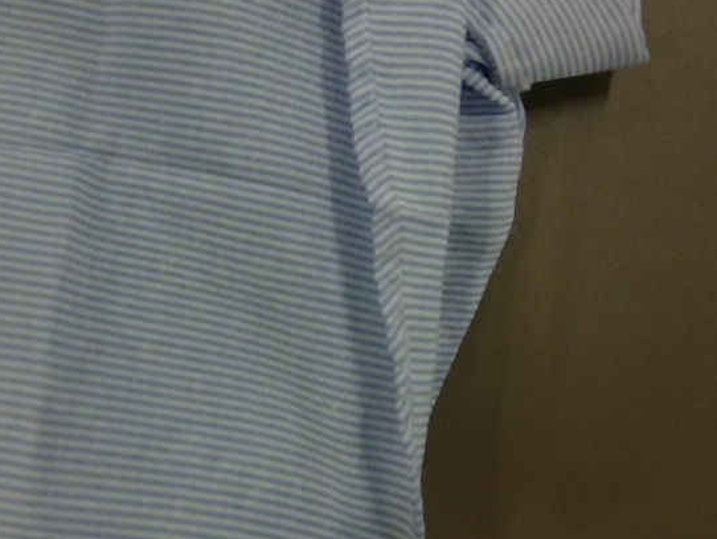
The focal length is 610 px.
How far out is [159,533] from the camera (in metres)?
0.148

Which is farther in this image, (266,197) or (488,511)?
(488,511)

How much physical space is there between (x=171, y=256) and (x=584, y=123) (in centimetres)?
13.2

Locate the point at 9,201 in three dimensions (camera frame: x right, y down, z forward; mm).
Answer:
(-90, -17, 154)

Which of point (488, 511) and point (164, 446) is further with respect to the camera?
point (488, 511)

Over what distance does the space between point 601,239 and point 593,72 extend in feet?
0.173

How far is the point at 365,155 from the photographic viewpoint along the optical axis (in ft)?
0.525

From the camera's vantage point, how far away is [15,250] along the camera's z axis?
153mm

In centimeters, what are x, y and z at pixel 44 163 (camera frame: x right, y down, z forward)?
(-8.2, -2.8, 15.6)

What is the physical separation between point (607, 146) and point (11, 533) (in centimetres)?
19.7

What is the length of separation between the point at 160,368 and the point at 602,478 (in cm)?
13.7

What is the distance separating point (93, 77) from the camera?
0.159m

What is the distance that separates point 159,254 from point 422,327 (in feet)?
0.236

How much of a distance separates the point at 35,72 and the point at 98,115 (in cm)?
2.2

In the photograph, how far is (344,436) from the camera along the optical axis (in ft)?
0.529

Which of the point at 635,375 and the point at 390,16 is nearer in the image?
the point at 390,16

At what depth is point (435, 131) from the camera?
159mm

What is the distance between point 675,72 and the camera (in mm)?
200

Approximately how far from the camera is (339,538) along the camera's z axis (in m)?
0.157

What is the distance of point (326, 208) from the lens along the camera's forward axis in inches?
6.44

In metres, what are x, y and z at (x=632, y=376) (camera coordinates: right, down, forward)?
(0.086, 0.033, 0.195)
